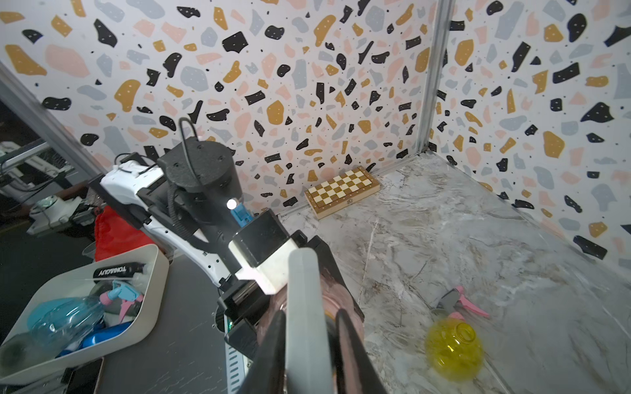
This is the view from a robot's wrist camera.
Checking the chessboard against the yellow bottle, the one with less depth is the yellow bottle.
